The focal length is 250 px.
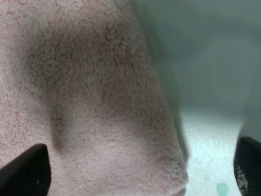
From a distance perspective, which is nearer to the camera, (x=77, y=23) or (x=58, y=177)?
(x=77, y=23)

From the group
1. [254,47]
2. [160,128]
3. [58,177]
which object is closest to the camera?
[254,47]

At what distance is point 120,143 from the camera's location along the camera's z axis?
0.124 metres

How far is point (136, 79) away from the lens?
113 millimetres

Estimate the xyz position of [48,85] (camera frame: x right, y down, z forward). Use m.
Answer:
(-0.041, -0.006, 0.124)

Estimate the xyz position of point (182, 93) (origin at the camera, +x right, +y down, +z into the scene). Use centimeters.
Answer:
(2.4, -0.1, 11.3)

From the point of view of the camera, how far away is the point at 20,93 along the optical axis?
0.130 metres

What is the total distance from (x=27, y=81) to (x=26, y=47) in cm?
1.7

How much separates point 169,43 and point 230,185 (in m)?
0.080

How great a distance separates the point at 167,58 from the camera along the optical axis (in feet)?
0.356

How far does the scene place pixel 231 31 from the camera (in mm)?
98

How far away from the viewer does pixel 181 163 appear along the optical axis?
123 mm

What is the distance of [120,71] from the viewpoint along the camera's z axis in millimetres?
113

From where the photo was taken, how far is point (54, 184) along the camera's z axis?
0.143 m

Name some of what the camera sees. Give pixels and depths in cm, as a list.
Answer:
- towel (94, 106): 12.2 cm

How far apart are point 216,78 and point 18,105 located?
3.94 inches

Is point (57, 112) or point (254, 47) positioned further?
point (57, 112)

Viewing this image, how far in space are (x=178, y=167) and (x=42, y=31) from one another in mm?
91
